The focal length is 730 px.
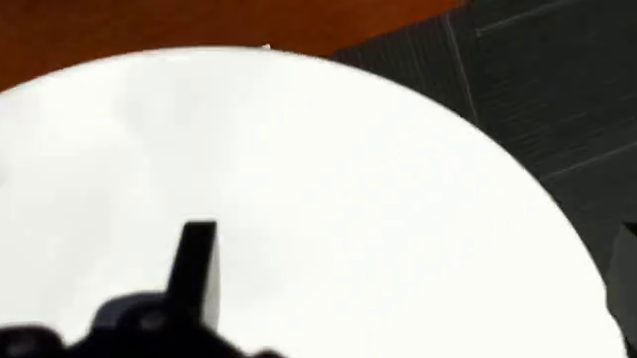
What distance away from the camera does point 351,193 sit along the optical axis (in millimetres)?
472

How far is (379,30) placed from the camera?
123.9cm

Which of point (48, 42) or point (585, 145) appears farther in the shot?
point (585, 145)

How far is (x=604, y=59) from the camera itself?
4.503 ft

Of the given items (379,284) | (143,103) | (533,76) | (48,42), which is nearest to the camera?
(143,103)

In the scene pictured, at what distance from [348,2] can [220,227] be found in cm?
83.3

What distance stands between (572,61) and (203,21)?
675 millimetres

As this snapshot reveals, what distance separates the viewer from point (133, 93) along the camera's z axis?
43.1 cm

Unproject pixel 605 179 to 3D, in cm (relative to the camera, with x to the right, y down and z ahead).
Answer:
(54.3, 0.1, 142.0)

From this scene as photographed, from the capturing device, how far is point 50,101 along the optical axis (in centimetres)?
42.1

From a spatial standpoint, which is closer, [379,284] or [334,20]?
[379,284]

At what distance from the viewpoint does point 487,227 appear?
49.7cm

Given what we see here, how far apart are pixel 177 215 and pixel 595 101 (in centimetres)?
112.3

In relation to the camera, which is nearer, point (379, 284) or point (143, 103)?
point (143, 103)

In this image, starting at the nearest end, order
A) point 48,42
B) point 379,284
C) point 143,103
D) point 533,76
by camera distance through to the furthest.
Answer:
point 143,103 → point 379,284 → point 48,42 → point 533,76

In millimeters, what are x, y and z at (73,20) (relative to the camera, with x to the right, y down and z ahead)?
(-383, -249, 1115)

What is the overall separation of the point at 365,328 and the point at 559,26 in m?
1.01

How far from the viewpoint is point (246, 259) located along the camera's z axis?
18.26 inches

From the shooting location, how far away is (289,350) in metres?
0.48

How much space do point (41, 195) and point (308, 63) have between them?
18.1 cm

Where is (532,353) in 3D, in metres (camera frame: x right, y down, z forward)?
(0.149, 0.122, 0.522)

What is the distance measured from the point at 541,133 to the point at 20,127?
1.11m

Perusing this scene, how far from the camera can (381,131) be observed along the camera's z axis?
0.47 m
